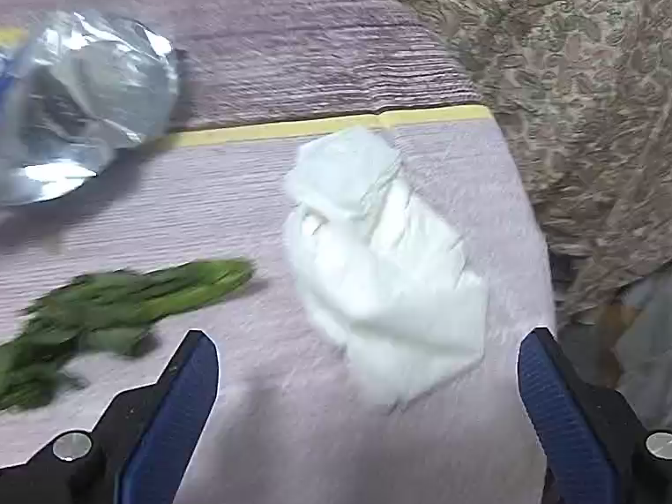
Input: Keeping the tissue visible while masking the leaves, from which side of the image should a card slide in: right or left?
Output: left
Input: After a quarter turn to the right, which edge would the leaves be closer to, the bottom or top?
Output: top
